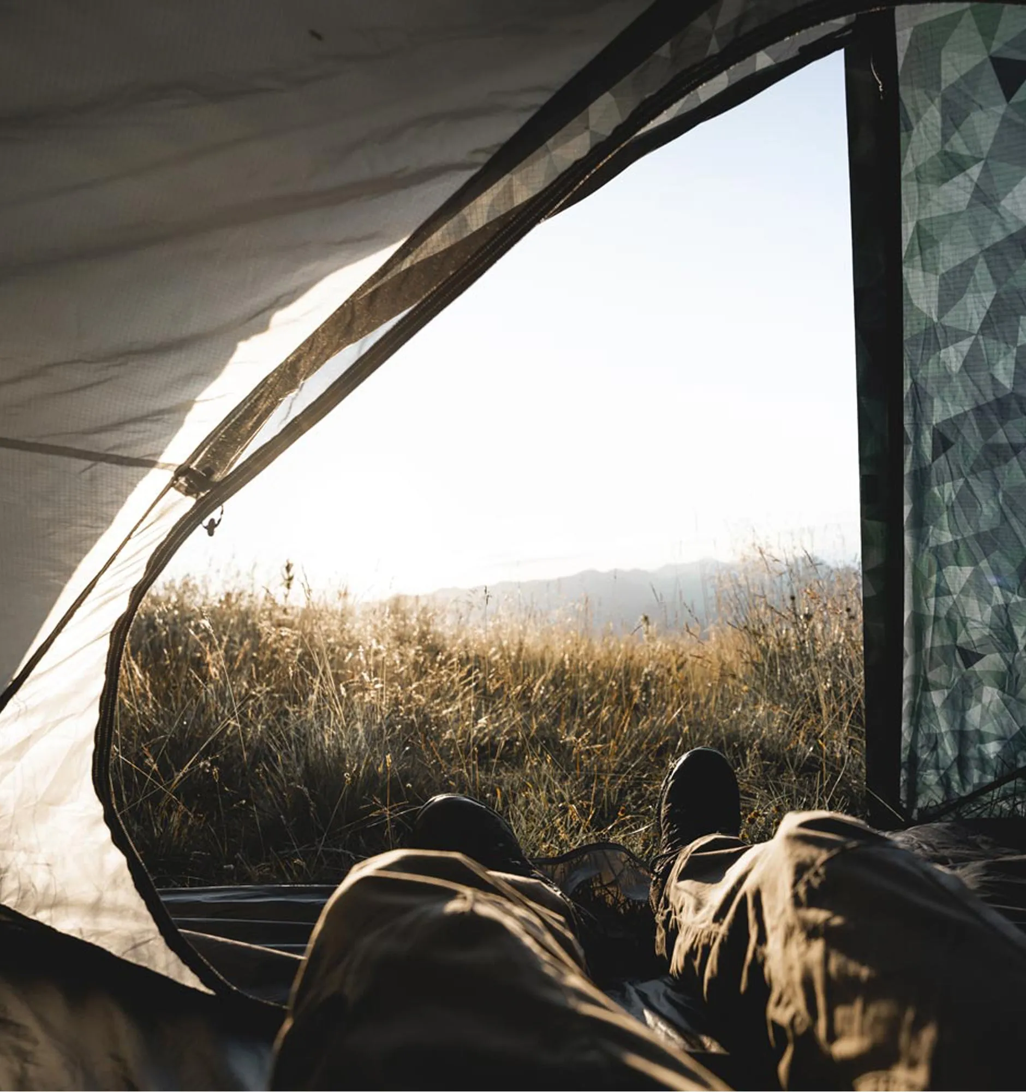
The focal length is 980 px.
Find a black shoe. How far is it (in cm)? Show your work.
Location: (696, 802)
Endpoints: (659, 870), (721, 754)
Apparent span = √((721 − 659)² + (870 − 754)²) = 132 px
Physical span ≈ 16.1 cm
Distance = focal length × physical span / apparent span = 980 × 16.1 / 132 = 119.5 cm
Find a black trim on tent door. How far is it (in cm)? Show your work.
Location: (877, 392)
Endpoints: (872, 15), (888, 823)
Apparent span = √((888 − 872)² + (823 − 15)²) = 808 px
Physical span ≈ 106.4 cm
Distance = focal length × physical span / apparent span = 980 × 106.4 / 808 = 129.0 cm
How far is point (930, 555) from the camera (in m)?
1.32
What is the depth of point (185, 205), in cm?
82.5
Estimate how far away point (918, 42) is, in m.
1.18
